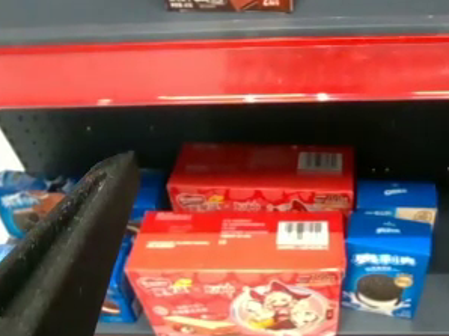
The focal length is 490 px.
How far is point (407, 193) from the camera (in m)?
0.632
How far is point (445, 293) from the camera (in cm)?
67.4
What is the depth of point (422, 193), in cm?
63.0
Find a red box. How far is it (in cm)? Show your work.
Pixel: (235, 273)
Endpoints: (128, 275), (342, 275)
Size in pixels = 342 - 128 = 214 px
Actual size ≈ 23.8 cm
Depth = focal length × actual size / size in pixels = 490 × 23.8 / 214 = 54.5 cm
